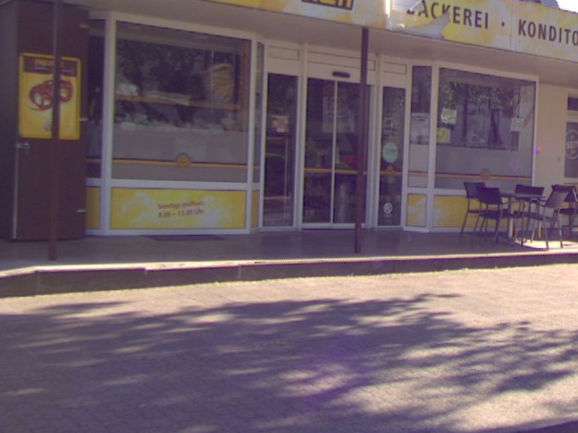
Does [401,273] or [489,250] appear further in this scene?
[489,250]

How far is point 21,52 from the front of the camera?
1017 cm

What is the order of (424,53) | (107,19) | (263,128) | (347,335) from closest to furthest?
(347,335) → (107,19) → (263,128) → (424,53)

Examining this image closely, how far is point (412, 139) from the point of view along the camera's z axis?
44.2 feet

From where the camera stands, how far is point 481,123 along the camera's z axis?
46.0ft

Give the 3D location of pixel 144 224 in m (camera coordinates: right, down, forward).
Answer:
(-1.70, 0.09, 11.23)

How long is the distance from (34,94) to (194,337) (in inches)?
186

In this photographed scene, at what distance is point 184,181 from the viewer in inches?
450

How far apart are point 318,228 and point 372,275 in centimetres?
259

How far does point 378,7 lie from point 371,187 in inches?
134

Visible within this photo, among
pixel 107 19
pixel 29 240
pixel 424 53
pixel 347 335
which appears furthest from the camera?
pixel 424 53

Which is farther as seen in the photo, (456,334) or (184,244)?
(184,244)

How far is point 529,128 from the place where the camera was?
1545cm

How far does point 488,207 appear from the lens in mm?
12428

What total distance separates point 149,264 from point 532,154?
786 centimetres

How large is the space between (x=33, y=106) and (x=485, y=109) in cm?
901

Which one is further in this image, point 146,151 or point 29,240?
point 146,151

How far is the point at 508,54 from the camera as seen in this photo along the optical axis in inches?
511

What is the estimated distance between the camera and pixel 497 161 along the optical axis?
1408 cm

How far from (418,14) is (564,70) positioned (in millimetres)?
4901

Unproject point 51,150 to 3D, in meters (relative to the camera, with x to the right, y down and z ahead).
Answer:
(-2.56, -0.71, 10.41)

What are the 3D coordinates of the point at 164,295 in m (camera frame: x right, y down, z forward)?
(-1.06, 0.68, 8.20)

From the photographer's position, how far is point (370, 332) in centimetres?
696
